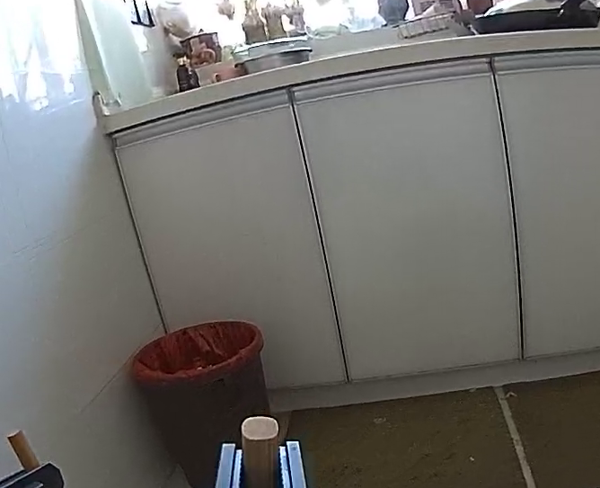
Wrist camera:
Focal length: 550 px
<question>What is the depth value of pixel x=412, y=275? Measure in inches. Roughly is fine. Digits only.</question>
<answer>45</answer>
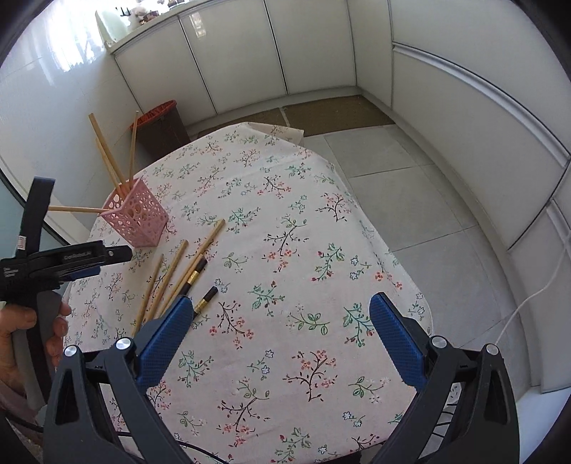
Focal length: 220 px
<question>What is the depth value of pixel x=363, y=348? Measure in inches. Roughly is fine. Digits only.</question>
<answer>8</answer>
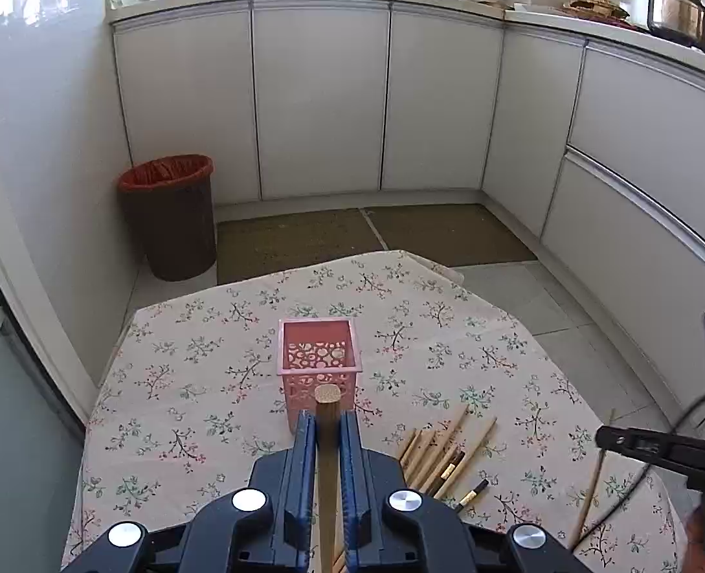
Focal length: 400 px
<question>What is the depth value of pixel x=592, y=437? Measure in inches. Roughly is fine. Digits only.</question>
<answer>16</answer>
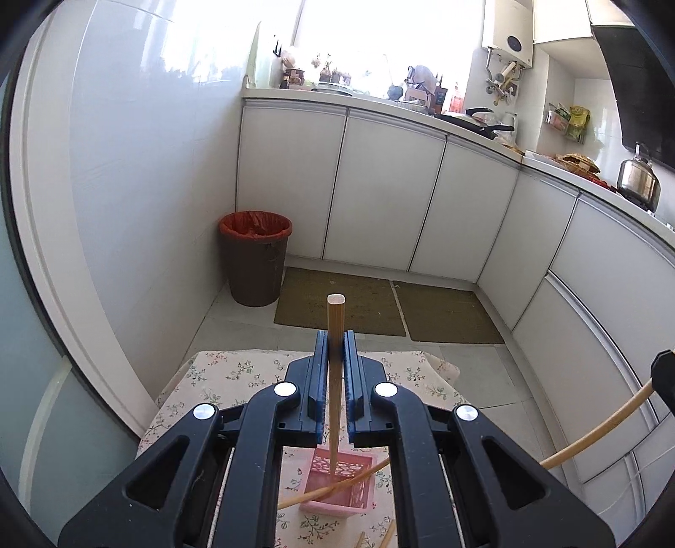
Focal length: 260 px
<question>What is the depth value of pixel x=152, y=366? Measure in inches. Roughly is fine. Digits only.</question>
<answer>20</answer>
